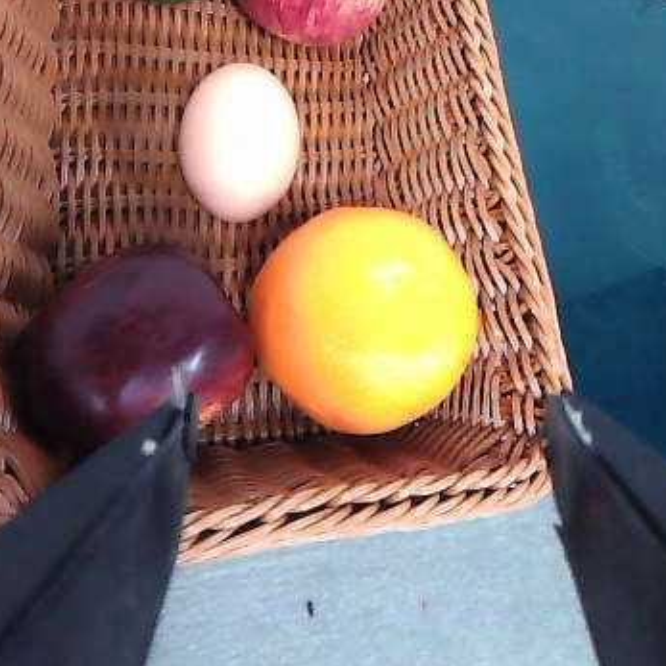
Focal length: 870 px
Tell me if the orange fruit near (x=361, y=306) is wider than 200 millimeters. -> no
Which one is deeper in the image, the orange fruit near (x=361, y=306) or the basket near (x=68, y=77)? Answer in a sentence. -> Comparing the basket near (x=68, y=77) with the orange fruit near (x=361, y=306), the object at greater depth is the basket.
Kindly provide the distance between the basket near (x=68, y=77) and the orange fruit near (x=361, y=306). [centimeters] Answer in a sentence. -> The orange fruit near (x=361, y=306) lies at a distance from the basket near (x=68, y=77) of about 15.1 centimeters.
